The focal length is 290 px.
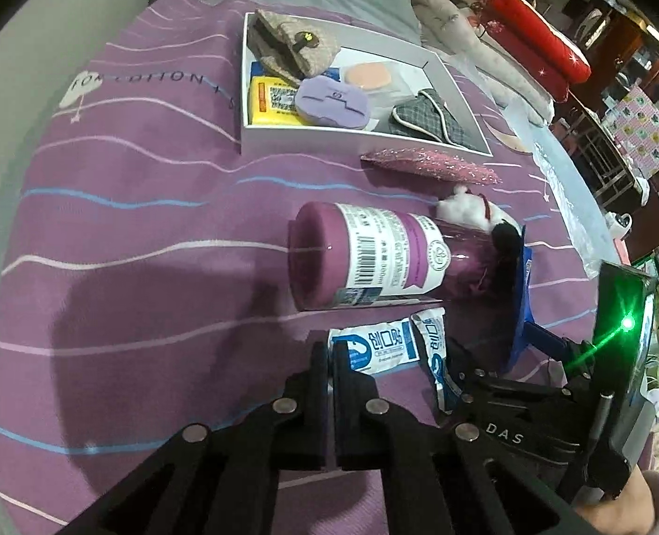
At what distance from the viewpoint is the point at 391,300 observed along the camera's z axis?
0.489 ft

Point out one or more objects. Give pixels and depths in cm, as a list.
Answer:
- purple bottle (367, 260): 12.7 cm
- white plush toy (466, 206): 19.7 cm
- pink glitter pouch (428, 168): 18.5 cm
- white box (344, 137): 21.0 cm

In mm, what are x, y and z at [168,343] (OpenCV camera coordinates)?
(-71, 33, 109)

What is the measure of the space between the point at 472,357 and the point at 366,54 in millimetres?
368

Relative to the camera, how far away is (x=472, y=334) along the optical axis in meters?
0.18

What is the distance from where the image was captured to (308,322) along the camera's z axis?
14.4 cm

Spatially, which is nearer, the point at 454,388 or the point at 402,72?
the point at 454,388

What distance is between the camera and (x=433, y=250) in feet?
0.47

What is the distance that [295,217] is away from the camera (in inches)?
6.67

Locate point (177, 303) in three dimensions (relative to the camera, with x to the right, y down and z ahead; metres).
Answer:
(-0.070, 0.016, 0.118)

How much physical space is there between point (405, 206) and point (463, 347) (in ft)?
0.36

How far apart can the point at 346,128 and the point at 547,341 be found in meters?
0.23

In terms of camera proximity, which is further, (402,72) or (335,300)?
(402,72)

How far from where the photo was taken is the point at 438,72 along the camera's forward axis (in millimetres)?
310

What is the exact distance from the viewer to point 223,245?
0.457 ft

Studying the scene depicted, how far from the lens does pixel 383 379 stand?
0.468 feet

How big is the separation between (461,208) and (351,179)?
86 millimetres

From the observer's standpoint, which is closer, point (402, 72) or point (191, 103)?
point (191, 103)
